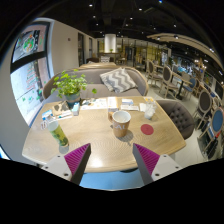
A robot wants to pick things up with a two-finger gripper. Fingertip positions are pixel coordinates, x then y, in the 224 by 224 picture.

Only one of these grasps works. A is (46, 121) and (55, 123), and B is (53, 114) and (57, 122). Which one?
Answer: A

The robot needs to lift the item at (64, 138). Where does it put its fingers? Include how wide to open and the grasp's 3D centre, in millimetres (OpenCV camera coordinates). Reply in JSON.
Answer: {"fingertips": [[46, 127], [54, 117]], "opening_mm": 63, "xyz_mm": [-273, 46, 309]}

